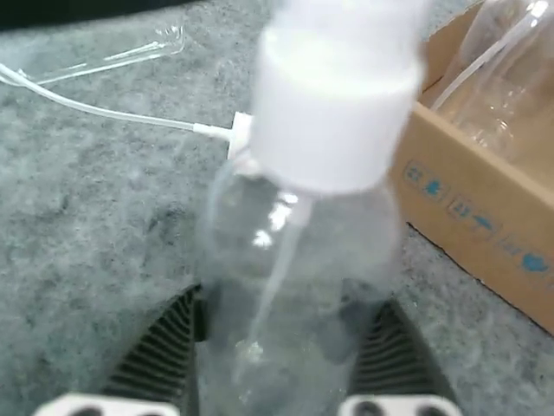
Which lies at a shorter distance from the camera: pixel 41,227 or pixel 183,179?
Pixel 41,227
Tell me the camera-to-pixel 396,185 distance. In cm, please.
~17.3 centimeters
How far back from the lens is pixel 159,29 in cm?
~24.6 centimeters
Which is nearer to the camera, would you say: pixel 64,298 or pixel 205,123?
Pixel 64,298
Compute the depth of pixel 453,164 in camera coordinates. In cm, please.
~14.5 centimeters
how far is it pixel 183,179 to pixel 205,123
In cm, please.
~4.1 centimeters
